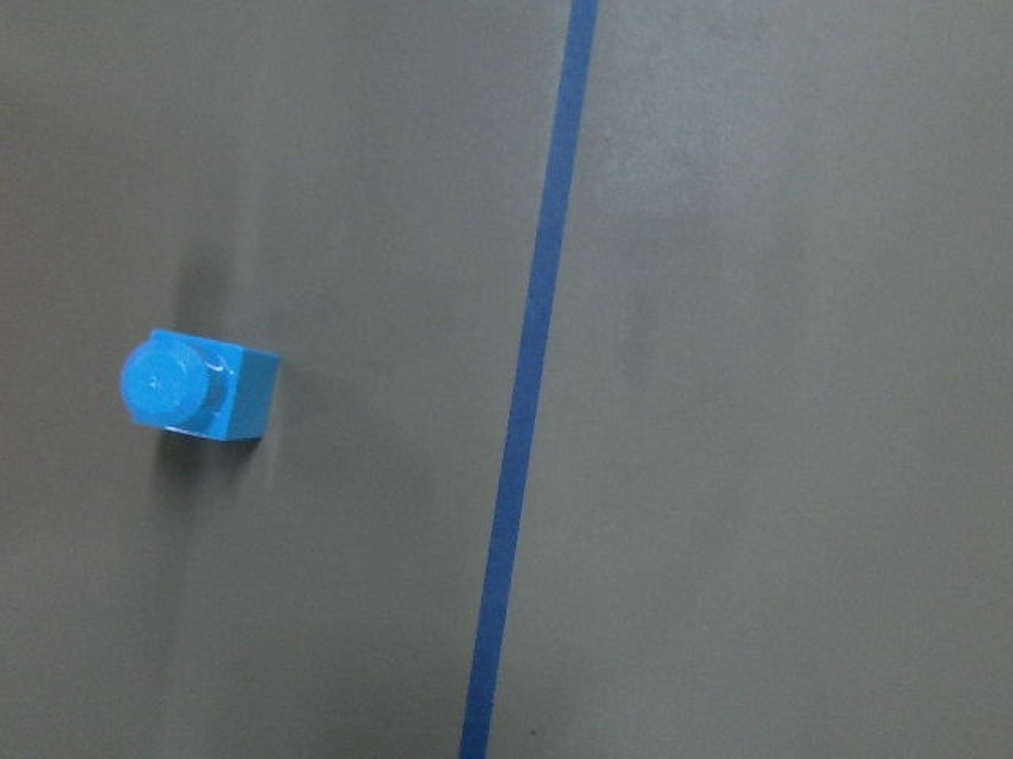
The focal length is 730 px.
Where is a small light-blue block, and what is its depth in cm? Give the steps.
Position in the image: (184, 383)
Edge pixels: (187, 434), (205, 339)
Size in the image = √((205 - 187)² + (434 - 339)²) = 97 px
Actual size ≈ 3.1 cm
Depth = focal length · actual size / size in the image = 730 · 3.1 / 97 = 23.3 cm
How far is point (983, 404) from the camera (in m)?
0.27
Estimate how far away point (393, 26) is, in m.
0.28
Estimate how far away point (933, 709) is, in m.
0.27
